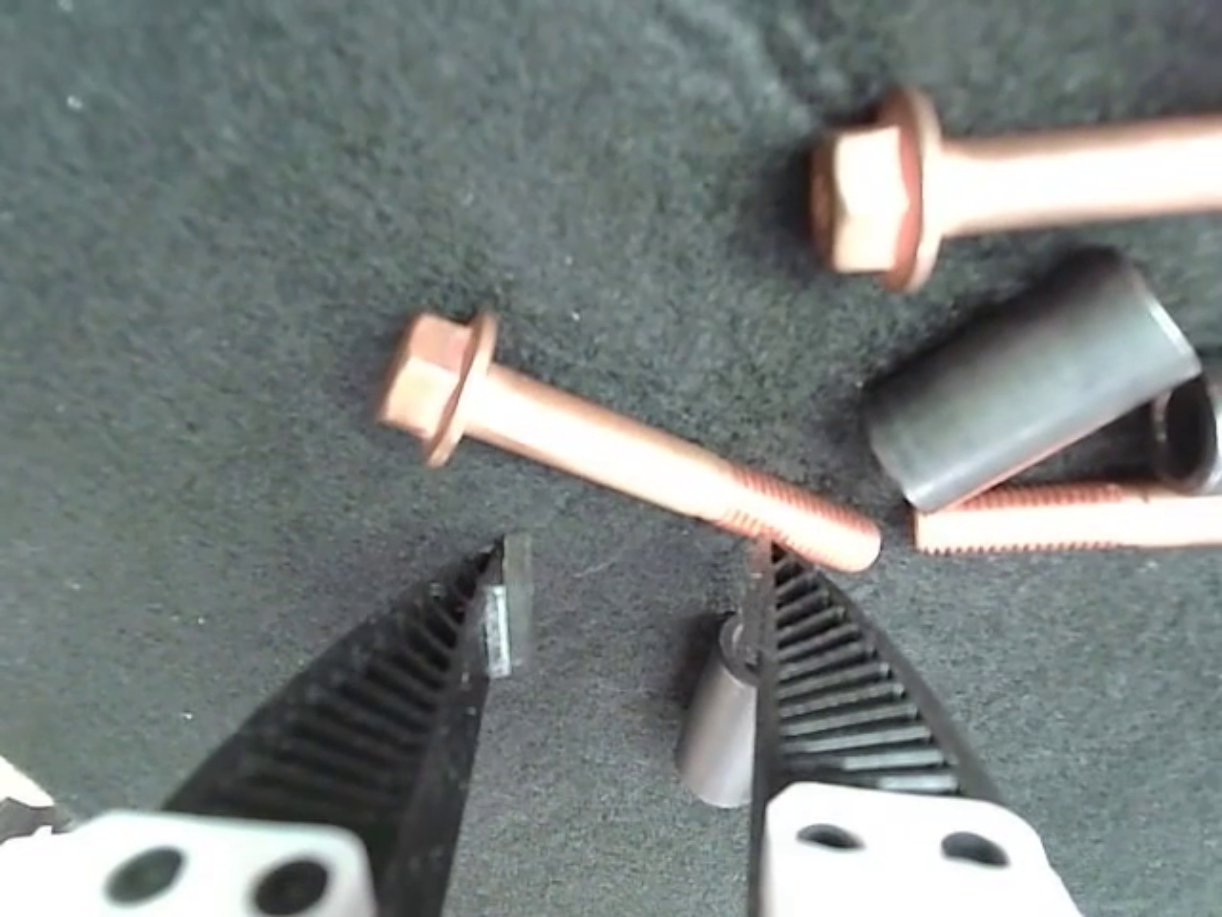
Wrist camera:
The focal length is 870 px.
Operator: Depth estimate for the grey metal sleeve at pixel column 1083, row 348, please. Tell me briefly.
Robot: About 9.0 centimeters from the camera.
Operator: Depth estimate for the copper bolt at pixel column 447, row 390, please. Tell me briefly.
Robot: About 10.2 centimeters from the camera.
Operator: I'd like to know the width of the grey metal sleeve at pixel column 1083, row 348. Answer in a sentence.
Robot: That'd be about 1.6 centimeters.
